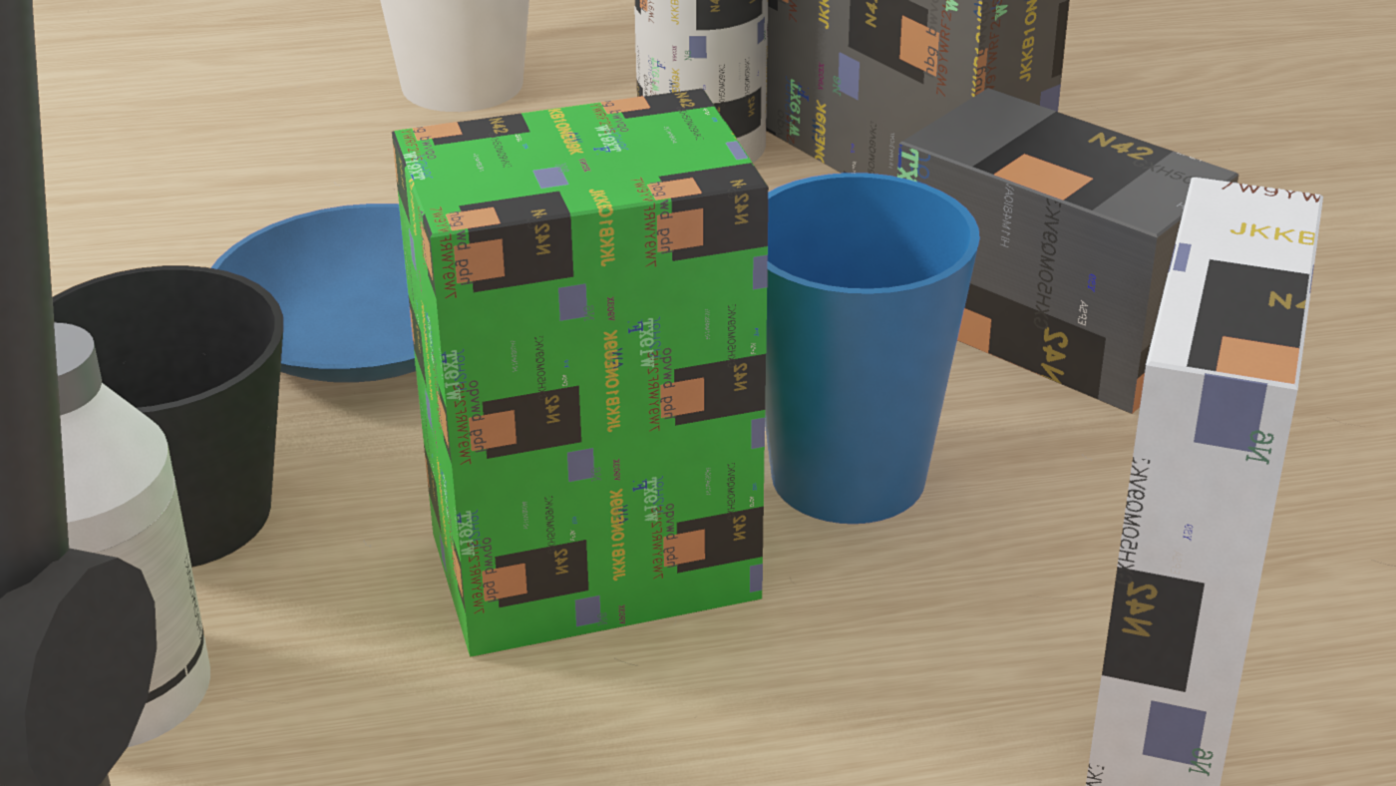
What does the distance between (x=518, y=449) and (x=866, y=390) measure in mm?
126

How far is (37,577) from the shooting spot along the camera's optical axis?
0.430 m

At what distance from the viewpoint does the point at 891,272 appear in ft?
2.385

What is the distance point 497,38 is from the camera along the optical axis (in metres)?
0.964

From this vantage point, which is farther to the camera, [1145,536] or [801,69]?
[801,69]

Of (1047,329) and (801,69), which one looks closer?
(1047,329)

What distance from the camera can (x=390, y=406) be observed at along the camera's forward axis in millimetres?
780

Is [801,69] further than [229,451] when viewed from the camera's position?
Yes

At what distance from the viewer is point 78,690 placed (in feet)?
1.431

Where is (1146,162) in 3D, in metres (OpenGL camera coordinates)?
(0.170, 0.088, -0.772)

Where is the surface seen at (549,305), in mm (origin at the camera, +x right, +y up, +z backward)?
(-43, 26, -596)

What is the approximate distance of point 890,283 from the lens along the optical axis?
0.729m

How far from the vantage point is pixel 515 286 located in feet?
1.933

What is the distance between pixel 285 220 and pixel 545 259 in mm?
290

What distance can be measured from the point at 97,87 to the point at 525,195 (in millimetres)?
494

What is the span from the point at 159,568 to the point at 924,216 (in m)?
0.284

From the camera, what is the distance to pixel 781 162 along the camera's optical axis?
3.081 feet
